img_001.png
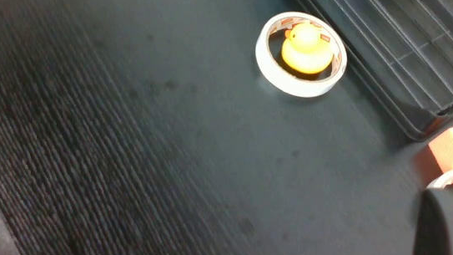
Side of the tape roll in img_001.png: right.
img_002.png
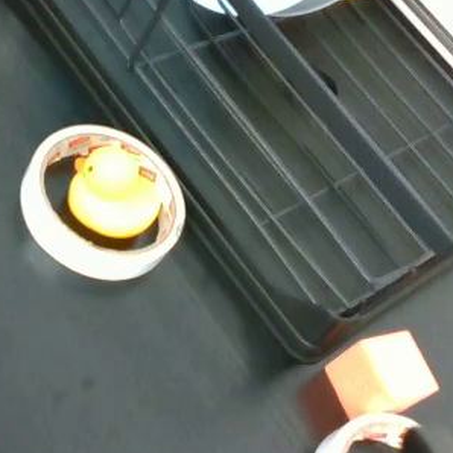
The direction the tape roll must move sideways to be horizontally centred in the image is right.
